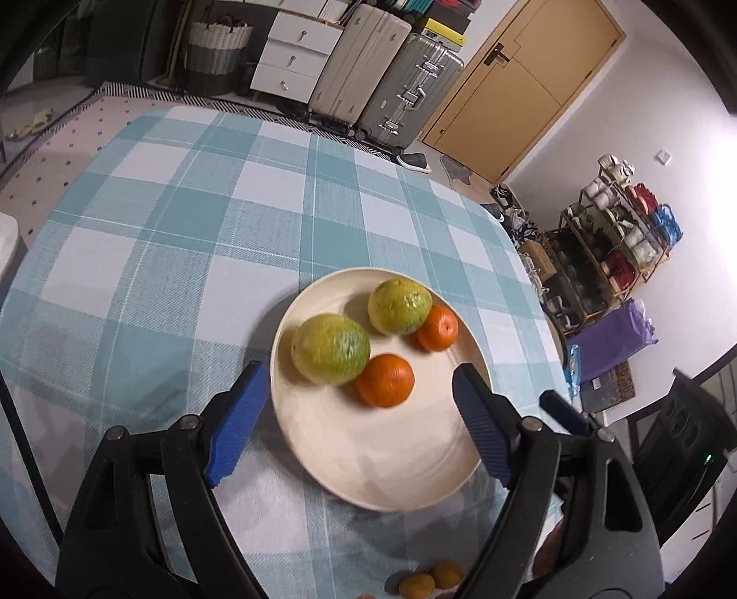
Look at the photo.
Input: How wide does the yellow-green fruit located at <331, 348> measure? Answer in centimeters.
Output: 5.1
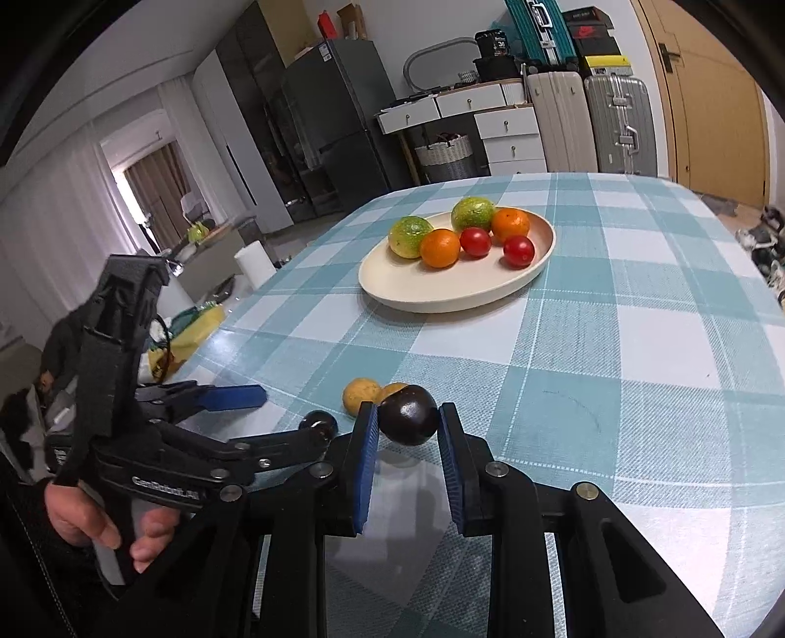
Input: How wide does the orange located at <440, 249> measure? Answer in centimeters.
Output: 4.0
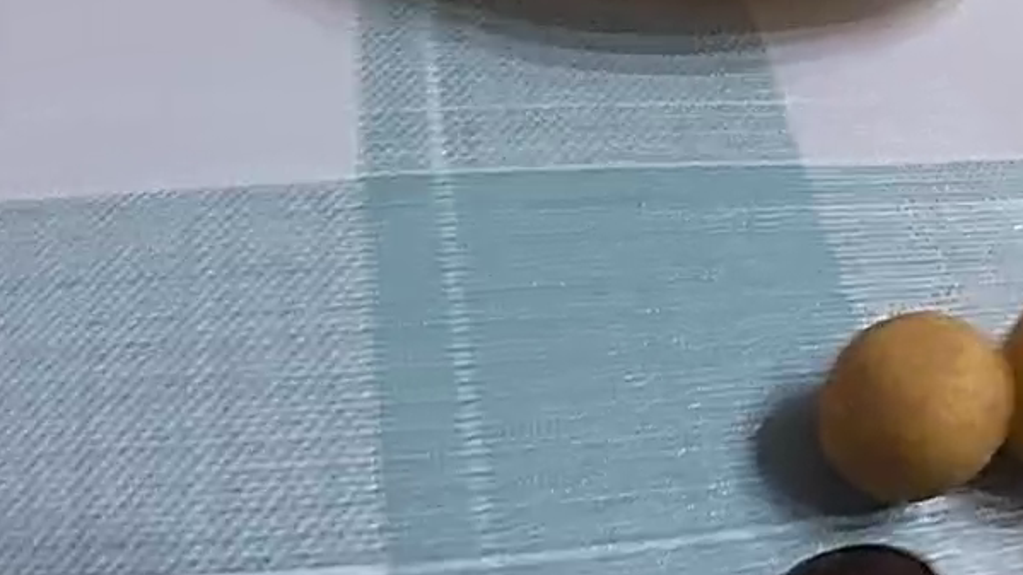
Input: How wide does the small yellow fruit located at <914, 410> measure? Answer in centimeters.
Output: 2.7
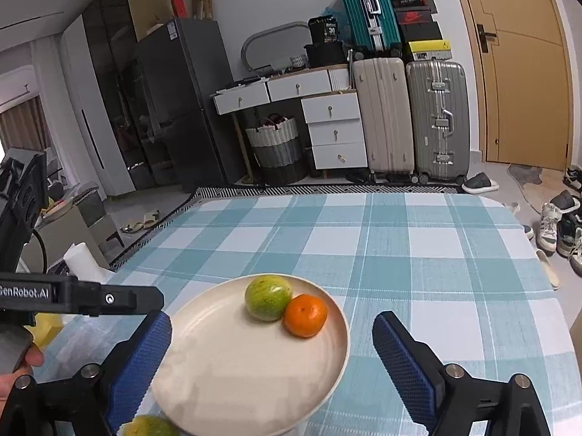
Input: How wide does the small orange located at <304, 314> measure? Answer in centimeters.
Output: 3.9
